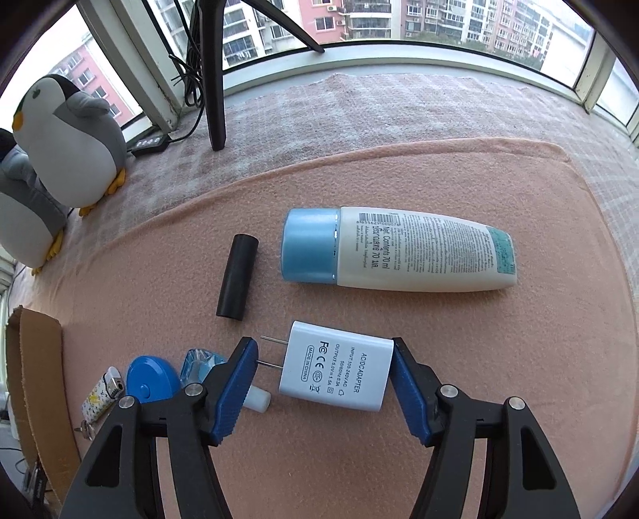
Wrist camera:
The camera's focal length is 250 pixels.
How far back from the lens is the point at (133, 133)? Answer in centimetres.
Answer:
23.0 cm
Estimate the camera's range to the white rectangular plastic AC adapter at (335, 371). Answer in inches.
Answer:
3.8 in
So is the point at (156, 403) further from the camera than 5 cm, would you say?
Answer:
Yes
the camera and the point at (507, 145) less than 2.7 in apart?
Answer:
No
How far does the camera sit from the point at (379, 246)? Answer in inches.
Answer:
4.7 in
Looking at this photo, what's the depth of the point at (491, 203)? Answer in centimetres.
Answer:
15.0 cm
